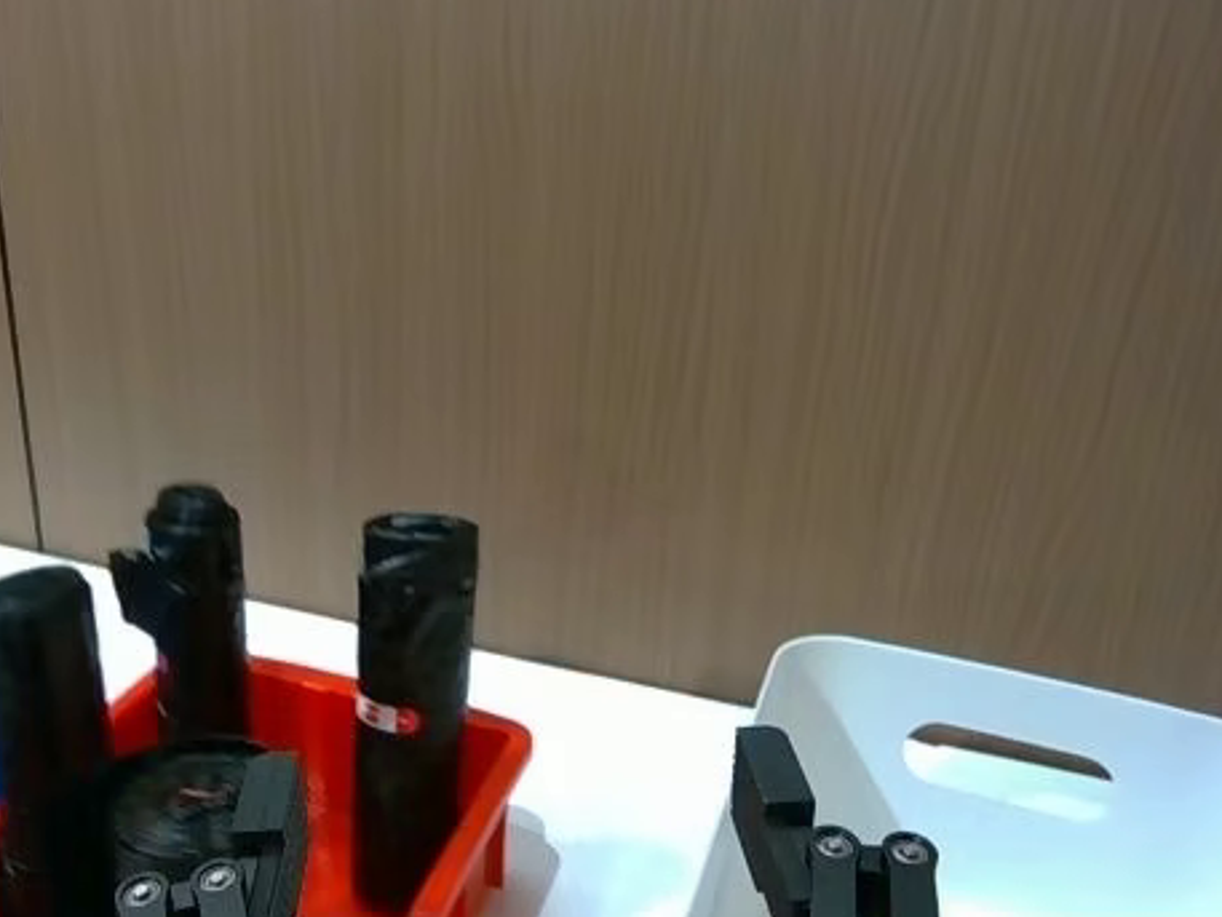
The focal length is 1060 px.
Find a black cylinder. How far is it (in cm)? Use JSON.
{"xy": [421, 554], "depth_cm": 39.5}
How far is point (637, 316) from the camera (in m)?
0.54
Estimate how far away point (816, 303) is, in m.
0.51
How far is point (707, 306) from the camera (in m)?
0.53
